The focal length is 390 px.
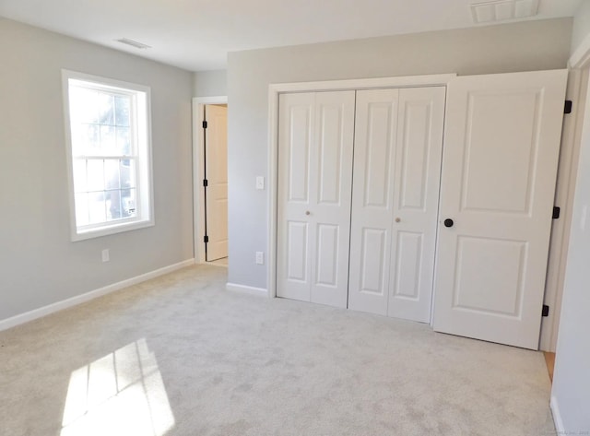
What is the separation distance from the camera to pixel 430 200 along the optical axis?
3.25 meters

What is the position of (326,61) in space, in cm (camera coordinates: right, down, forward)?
(28, -138, 346)

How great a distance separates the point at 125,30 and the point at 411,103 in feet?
8.00

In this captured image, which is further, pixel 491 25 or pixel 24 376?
pixel 491 25

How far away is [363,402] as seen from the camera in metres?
2.24

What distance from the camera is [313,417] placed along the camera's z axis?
211 cm

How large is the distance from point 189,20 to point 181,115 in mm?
1895

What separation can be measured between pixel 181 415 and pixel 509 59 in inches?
127

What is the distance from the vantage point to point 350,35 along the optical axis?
3.24 metres

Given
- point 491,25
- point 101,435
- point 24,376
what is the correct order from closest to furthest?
point 101,435 → point 24,376 → point 491,25

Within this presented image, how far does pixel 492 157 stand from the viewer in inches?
113

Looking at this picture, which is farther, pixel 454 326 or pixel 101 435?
pixel 454 326

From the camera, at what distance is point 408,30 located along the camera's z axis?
3.08 meters

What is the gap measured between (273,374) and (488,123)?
232 centimetres

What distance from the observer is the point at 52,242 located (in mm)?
3432

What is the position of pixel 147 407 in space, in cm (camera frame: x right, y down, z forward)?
(-81, 105, 216)

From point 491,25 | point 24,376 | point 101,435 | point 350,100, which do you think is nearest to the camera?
point 101,435

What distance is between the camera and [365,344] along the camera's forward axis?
9.75 ft

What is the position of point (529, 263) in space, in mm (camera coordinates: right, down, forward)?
(1715, 330, 2867)

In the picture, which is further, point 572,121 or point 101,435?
point 572,121

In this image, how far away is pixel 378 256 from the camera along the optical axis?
138 inches

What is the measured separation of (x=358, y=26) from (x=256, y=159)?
1503 mm

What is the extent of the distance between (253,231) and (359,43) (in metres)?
1.99
